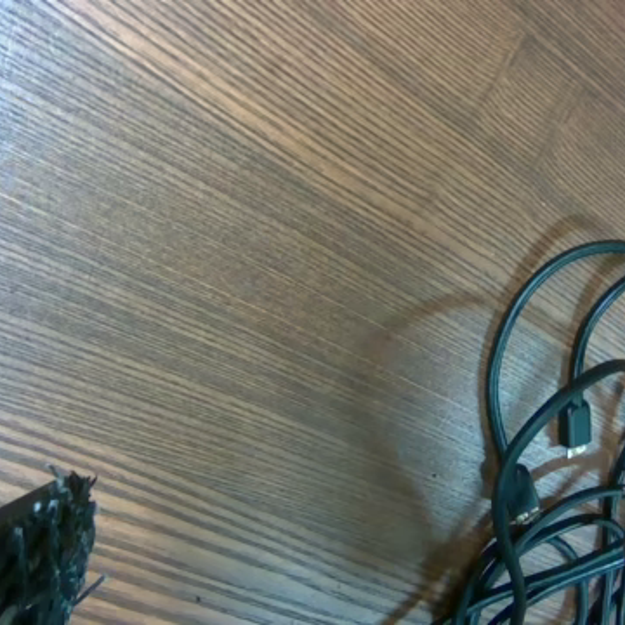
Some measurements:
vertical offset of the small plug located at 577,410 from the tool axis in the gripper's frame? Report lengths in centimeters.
Move 8.9 cm down.
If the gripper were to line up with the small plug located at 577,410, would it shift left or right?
Looks like right.
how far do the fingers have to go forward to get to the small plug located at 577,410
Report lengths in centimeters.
About 15.3 cm along the axis.
